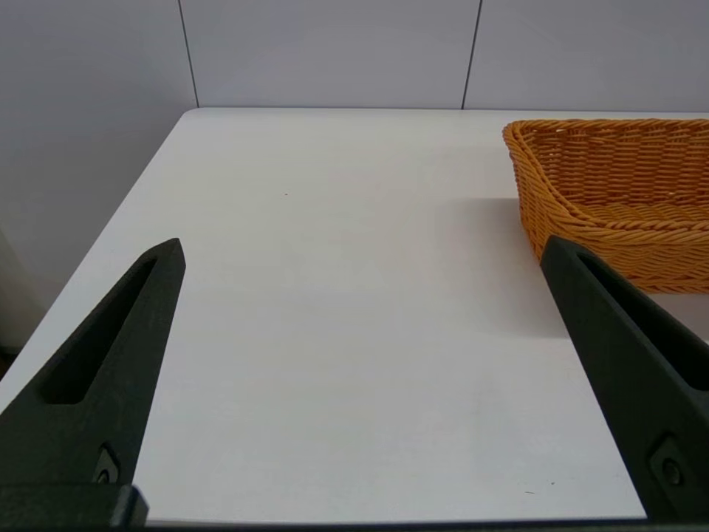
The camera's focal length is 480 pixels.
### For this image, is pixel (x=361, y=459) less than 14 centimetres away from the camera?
No

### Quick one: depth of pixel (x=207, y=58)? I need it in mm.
Around 676 millimetres.

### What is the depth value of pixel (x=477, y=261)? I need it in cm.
The camera is 45.4 centimetres from pixel (x=477, y=261).

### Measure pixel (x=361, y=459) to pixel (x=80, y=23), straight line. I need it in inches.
Roughly 27.2 inches.

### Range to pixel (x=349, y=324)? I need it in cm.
38.5 centimetres from the camera.

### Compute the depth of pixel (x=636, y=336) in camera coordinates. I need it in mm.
Estimated at 87 millimetres.

